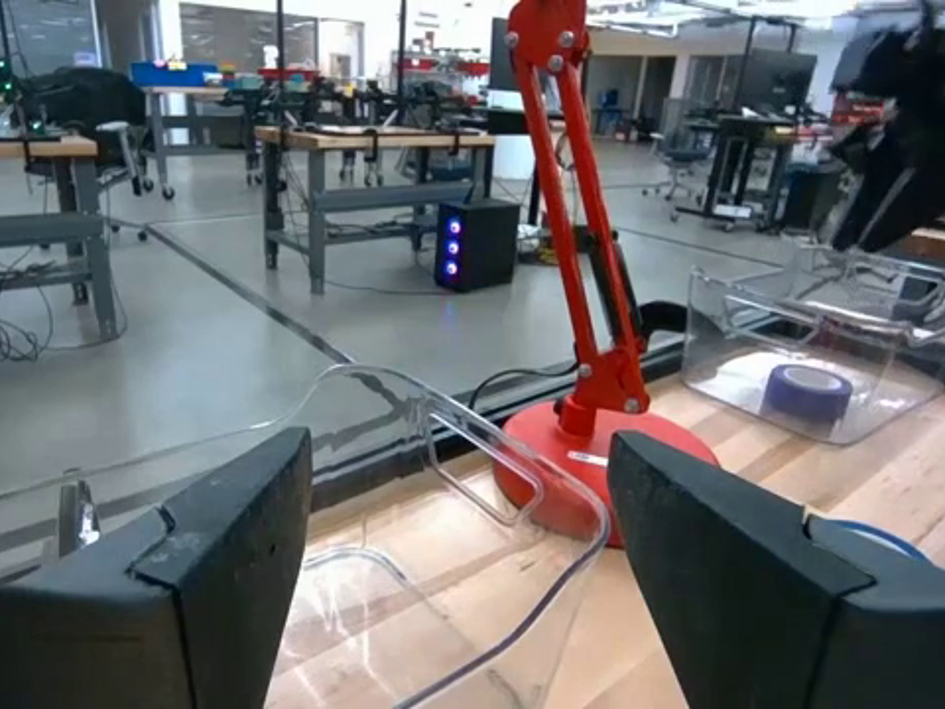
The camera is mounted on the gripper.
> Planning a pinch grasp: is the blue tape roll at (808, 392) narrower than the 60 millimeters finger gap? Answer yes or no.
Yes
